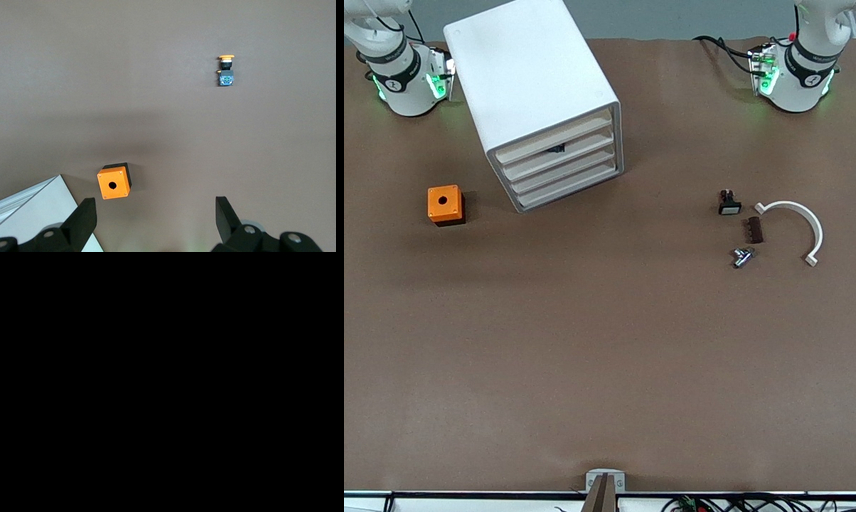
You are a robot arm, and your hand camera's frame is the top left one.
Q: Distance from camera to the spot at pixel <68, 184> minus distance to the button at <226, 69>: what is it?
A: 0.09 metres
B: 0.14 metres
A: A
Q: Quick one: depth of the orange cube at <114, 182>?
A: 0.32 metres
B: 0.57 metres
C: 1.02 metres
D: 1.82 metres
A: B
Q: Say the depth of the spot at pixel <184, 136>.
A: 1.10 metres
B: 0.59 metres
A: B
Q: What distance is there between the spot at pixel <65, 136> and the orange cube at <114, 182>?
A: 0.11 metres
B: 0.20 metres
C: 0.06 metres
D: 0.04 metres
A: B
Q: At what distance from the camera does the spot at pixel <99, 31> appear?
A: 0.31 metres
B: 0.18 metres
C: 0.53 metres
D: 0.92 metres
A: C
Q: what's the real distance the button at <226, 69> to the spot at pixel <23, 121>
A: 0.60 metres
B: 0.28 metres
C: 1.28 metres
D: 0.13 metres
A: A
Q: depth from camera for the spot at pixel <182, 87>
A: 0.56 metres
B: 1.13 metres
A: A
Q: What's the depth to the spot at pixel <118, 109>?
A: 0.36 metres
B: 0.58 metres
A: B
